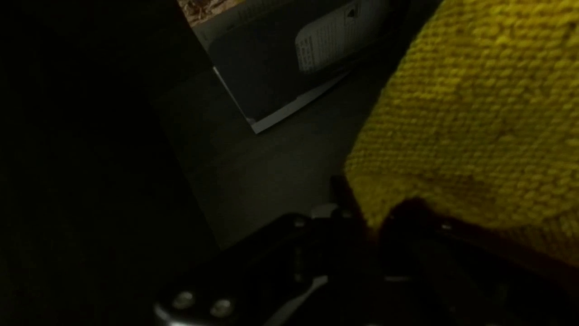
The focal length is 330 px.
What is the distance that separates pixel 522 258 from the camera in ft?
0.335

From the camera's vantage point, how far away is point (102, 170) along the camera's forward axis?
24.3cm

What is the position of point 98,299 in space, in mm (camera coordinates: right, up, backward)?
(-100, -72, -175)

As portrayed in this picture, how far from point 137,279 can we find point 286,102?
251 millimetres

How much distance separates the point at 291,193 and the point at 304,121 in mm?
96

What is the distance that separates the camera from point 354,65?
16.27 inches

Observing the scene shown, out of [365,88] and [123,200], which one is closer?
[123,200]

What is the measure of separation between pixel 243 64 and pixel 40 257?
0.206m

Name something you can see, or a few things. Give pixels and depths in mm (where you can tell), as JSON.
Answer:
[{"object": "yellow knitted cloth", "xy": [475, 113]}, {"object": "book", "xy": [257, 68], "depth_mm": 310}]

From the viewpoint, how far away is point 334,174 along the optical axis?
0.419 metres

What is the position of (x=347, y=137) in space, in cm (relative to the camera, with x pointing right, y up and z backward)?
(7.4, 3.3, -42.7)

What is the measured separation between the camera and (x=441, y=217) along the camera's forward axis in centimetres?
12.3

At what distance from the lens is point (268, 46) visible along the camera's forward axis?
0.293 meters

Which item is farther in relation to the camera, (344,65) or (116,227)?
(344,65)

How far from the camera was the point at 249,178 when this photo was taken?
0.429 metres

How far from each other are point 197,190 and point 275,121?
135 millimetres

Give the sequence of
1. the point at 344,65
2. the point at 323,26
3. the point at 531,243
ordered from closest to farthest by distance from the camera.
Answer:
the point at 531,243, the point at 323,26, the point at 344,65

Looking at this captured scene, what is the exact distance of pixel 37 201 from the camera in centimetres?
17.0
